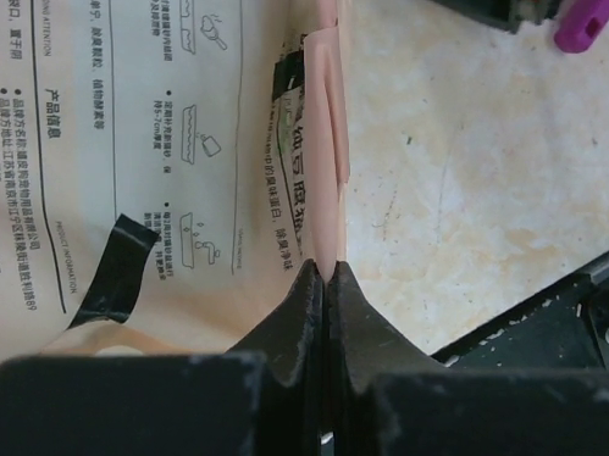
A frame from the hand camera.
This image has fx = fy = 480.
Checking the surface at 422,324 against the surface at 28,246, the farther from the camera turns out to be the surface at 422,324.
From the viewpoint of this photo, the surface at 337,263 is 14.0 cm away.
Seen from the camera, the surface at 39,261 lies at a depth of 21.6 cm.
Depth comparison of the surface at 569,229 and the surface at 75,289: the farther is the surface at 569,229.
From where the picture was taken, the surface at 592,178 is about 36.0 cm away.
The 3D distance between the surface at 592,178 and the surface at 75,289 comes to 36.4 cm.
